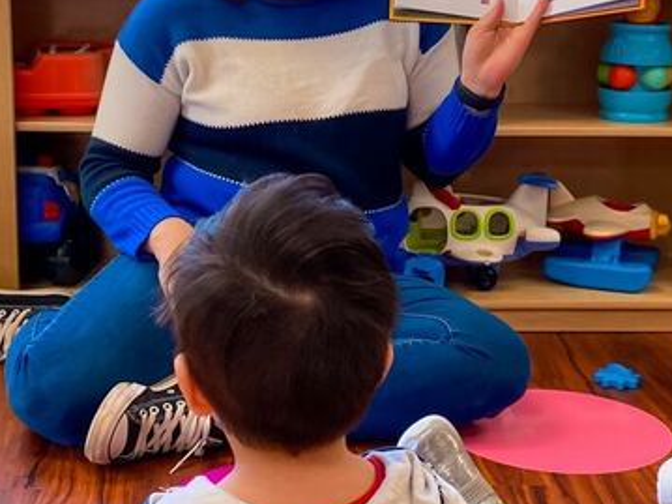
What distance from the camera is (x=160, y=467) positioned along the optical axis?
1702 mm

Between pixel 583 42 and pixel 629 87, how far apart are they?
0.24 metres

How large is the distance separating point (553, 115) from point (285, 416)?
163 centimetres

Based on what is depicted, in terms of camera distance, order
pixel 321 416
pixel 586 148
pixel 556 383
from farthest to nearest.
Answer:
pixel 586 148, pixel 556 383, pixel 321 416

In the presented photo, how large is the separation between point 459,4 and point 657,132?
69 centimetres

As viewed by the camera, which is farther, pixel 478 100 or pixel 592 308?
pixel 592 308

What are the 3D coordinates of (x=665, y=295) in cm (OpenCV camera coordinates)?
(58, 8, 234)

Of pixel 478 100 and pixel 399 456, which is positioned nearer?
pixel 399 456

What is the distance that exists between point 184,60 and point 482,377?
1.92 ft

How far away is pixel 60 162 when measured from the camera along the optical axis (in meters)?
2.49

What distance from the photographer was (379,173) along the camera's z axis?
72.1 inches

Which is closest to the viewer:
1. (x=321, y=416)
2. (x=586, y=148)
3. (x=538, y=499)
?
(x=321, y=416)

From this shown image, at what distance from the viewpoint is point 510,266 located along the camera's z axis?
2.50m

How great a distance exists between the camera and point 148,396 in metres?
1.70

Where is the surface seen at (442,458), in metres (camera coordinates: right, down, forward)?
(0.12, 0.23, 1.50)

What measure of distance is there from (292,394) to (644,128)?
61.7 inches

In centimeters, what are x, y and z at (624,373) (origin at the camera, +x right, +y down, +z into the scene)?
(44, 19, 205)

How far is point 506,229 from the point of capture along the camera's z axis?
2.28 m

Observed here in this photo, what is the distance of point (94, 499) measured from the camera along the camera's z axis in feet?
5.28

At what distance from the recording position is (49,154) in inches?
94.7

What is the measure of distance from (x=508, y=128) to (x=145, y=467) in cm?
89

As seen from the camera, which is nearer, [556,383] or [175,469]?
[175,469]

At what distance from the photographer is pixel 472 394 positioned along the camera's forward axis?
1.75m
